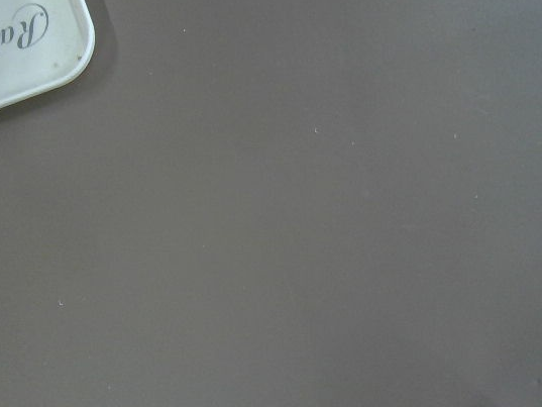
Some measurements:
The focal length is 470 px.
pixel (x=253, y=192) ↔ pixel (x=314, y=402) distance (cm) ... 15.0
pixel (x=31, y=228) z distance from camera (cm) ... 32.2
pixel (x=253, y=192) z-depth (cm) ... 32.2
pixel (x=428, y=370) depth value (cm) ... 32.5
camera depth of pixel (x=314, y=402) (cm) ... 32.5
